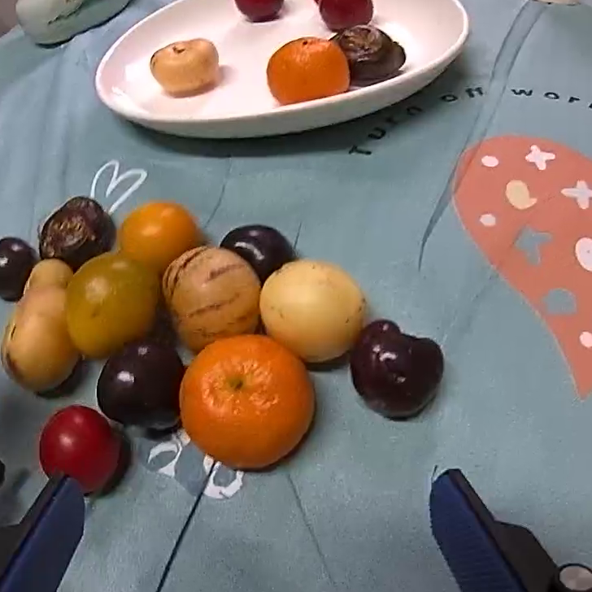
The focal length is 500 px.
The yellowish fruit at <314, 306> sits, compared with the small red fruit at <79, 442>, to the right in the photo.
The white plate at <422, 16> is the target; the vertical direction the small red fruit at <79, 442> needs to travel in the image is up.
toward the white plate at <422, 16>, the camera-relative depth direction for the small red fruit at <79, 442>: farther
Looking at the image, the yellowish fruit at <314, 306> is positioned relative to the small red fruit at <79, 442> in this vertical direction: up.
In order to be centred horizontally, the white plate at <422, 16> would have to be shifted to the left.
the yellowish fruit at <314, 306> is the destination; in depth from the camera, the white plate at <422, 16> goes closer
